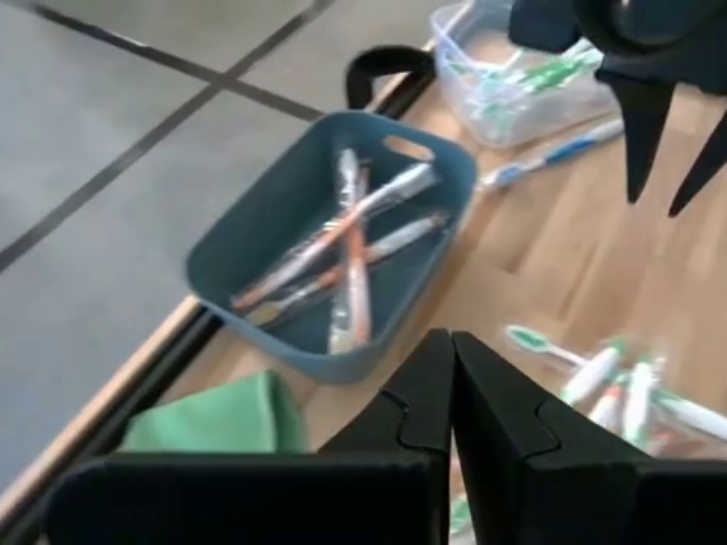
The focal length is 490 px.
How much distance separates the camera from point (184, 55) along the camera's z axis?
2.20 meters

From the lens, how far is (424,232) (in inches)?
16.30

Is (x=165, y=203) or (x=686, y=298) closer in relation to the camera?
(x=686, y=298)

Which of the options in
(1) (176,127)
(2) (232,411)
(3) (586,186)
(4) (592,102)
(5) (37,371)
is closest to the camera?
(2) (232,411)

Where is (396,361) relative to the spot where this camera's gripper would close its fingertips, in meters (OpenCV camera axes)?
(0.005, 0.046, 0.256)

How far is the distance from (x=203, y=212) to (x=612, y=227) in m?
1.44

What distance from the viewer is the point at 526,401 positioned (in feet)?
0.23

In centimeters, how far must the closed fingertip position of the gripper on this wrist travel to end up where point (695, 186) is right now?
20.5

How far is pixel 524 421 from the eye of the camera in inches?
2.53

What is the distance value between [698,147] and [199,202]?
1.50 meters

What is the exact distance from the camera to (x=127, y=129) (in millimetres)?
1940

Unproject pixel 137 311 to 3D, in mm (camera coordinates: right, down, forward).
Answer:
(-639, 110, 1445)

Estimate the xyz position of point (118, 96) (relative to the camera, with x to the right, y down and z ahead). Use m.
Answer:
(-0.986, -0.715, 2.072)

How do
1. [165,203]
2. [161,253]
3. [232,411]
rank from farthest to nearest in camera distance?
[165,203]
[161,253]
[232,411]

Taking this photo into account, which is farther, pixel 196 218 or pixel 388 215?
pixel 196 218

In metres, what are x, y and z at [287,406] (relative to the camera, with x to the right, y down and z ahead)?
(-0.053, 0.093, 0.346)

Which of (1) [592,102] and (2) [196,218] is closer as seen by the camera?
(1) [592,102]

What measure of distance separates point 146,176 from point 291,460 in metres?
1.92

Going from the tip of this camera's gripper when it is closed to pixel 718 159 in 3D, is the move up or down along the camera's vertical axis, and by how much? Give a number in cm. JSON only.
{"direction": "up", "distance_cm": 7.4}

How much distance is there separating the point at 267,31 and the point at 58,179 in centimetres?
109.6

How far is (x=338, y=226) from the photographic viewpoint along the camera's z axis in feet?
1.25

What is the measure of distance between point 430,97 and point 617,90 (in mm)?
325

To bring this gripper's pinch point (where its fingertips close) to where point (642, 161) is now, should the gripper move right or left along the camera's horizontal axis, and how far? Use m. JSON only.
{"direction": "right", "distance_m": 0.126}

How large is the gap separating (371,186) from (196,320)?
188 millimetres

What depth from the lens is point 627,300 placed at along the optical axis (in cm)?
36.9

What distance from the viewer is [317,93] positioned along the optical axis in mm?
1962

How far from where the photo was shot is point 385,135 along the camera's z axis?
1.331 ft
